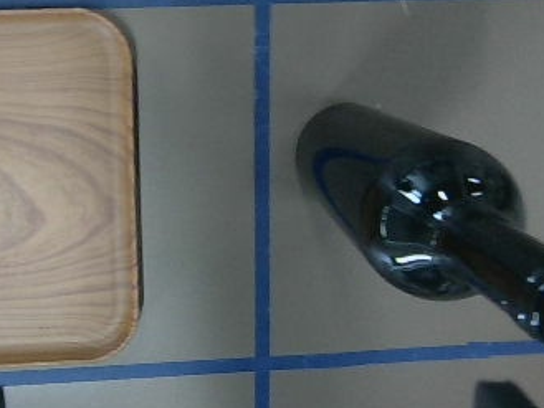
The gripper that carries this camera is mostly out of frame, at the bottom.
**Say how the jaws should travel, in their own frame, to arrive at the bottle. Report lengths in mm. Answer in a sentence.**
Your fingertips get to the bottle if you move the hand 94 mm to the right, 8 mm up and 161 mm forward.

